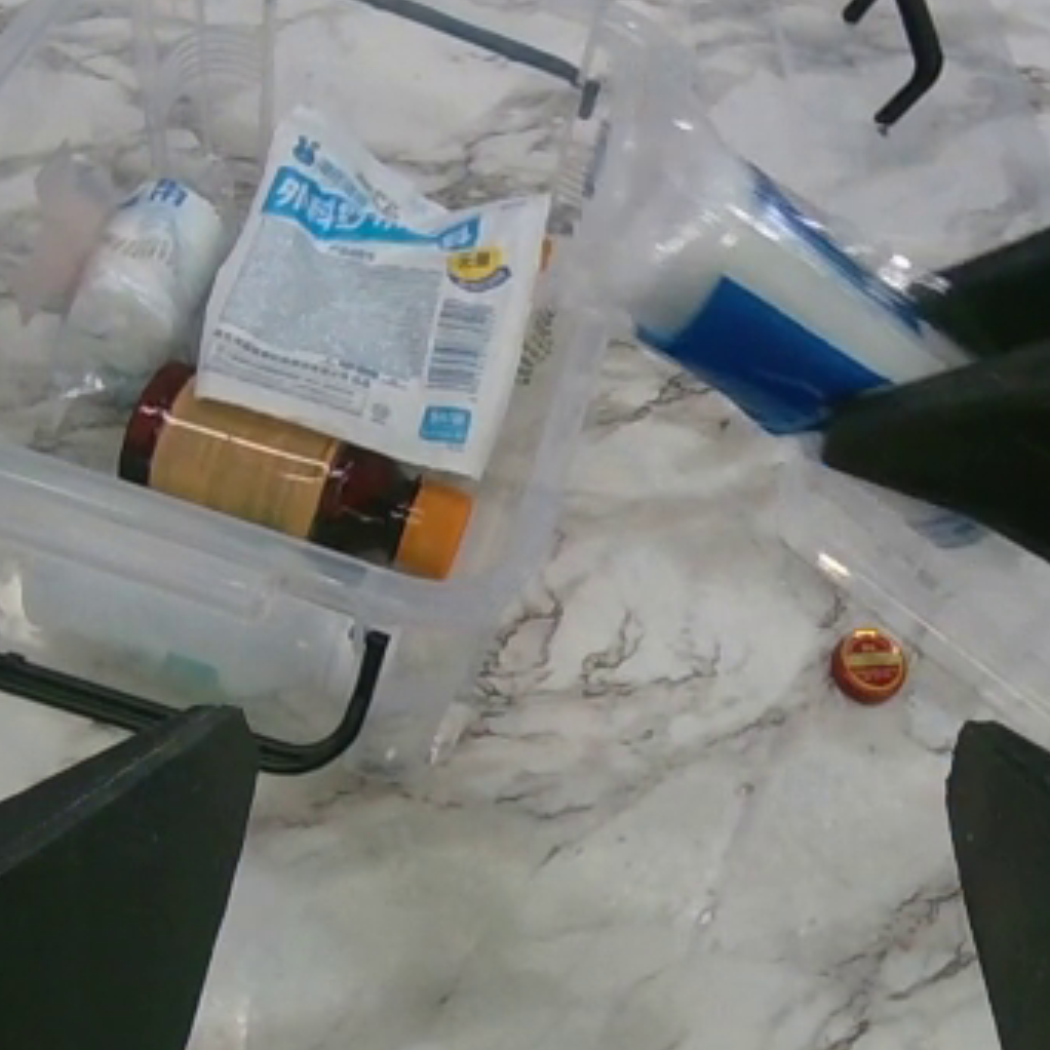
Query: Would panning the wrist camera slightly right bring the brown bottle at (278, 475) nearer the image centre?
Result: no
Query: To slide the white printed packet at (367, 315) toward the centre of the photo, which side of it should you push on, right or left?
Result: left
